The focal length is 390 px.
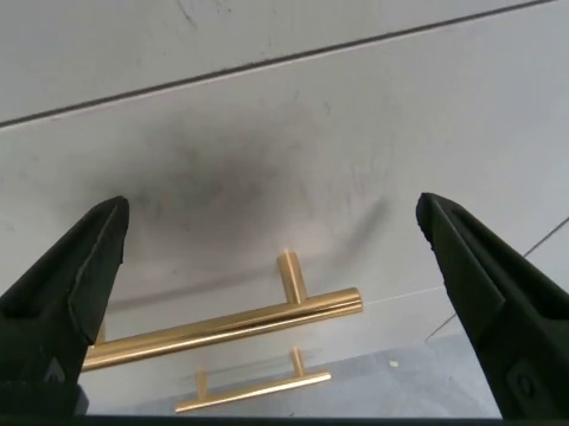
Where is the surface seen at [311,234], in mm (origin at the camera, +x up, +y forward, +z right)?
(-10, 177, 12)

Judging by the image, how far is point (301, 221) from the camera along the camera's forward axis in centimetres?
16.8

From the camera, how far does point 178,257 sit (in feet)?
0.549

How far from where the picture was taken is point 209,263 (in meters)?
0.176

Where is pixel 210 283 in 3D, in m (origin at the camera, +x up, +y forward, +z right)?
(-0.035, 0.189, -0.037)

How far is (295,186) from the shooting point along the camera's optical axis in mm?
151

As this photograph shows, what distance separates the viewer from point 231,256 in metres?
0.176

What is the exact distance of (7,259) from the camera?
0.475ft

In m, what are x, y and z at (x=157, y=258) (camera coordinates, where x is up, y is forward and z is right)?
(-0.020, 0.165, -0.056)

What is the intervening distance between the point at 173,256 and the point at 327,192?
0.235 feet

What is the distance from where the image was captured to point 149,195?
5.36 inches

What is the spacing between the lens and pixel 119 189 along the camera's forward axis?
0.425 feet

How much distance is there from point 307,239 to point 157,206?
7.2cm

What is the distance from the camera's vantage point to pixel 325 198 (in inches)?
6.28

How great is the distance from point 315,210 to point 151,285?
0.087m

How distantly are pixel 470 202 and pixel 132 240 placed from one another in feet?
0.495
